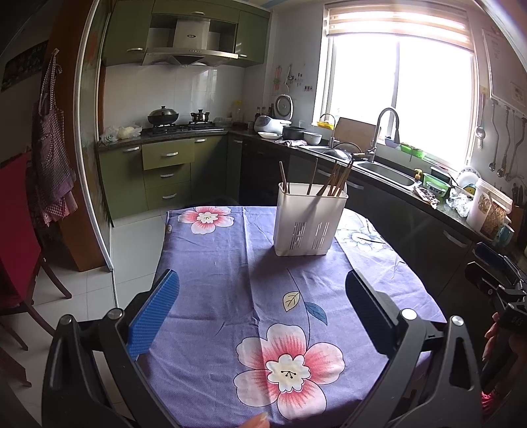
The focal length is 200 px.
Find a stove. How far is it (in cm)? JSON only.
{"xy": [173, 128], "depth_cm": 177.4}
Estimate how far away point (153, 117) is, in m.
1.593
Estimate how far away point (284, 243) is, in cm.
45.0
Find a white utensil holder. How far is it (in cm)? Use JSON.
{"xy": [306, 222], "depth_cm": 42.4}
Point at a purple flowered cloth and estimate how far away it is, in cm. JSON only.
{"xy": [259, 332], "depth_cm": 29.4}
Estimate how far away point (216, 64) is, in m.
1.890
